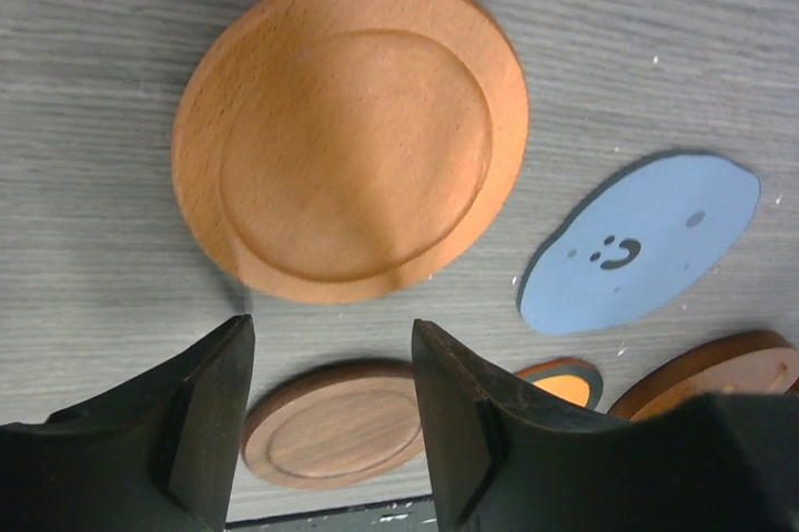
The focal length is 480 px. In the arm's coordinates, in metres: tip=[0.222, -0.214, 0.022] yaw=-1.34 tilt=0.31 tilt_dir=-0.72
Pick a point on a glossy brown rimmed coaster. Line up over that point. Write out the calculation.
Glossy brown rimmed coaster: pixel (749, 362)
Spot straight below the gripper: (321, 302)
Error right in the picture ≈ 0.219 m
Error up in the picture ≈ -0.082 m
Picture right, in the arm's axes = (cos(yaw), sin(yaw)) = (cos(-1.34), sin(-1.34)) = (0.229, -0.973)
Picture up, in the arm's axes = (-sin(yaw), cos(yaw)) = (0.973, 0.229)
Move = error right × picture right + error up × picture up = 0.219 × (0.229, -0.973) + (-0.082) × (0.973, 0.229) = (-0.030, -0.232) m
Target = tip + move = (0.222, -0.214) + (-0.030, -0.232) = (0.192, -0.446) m
Length of the move = √((-0.030)² + (-0.232)²) = 0.234 m
Lined up already (within 0.02 m)? 0.234 ≥ 0.02, so no
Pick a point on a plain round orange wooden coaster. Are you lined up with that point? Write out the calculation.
Plain round orange wooden coaster: pixel (351, 128)
Spot straight below the gripper: (321, 302)
Error right in the picture ≈ 0.007 m
Error up in the picture ≈ 0.064 m
Picture right, in the arm's axes = (cos(yaw), sin(yaw)) = (cos(-1.34), sin(-1.34)) = (0.229, -0.973)
Picture up, in the arm's axes = (-sin(yaw), cos(yaw)) = (0.973, 0.229)
Move = error right × picture right + error up × picture up = 0.007 × (0.229, -0.973) + 0.064 × (0.973, 0.229) = (0.064, 0.008) m
Target = tip + move = (0.222, -0.214) + (0.064, 0.008) = (0.286, -0.206) m
Length of the move = √(0.064² + 0.008²) = 0.064 m
Lined up (within 0.02 m)? 0.064 ≥ 0.02, so no
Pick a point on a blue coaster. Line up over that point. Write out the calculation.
Blue coaster: pixel (661, 221)
Spot straight below the gripper: (321, 302)
Error right in the picture ≈ 0.121 m
Error up in the picture ≈ 0.017 m
Picture right, in the arm's axes = (cos(yaw), sin(yaw)) = (cos(-1.34), sin(-1.34)) = (0.229, -0.973)
Picture up, in the arm's axes = (-sin(yaw), cos(yaw)) = (0.973, 0.229)
Move = error right × picture right + error up × picture up = 0.121 × (0.229, -0.973) + 0.017 × (0.973, 0.229) = (0.044, -0.114) m
Target = tip + move = (0.222, -0.214) + (0.044, -0.114) = (0.266, -0.328) m
Length of the move = √(0.044² + (-0.114)²) = 0.122 m
Lined up already (within 0.02 m)? 0.122 ≥ 0.02, so no
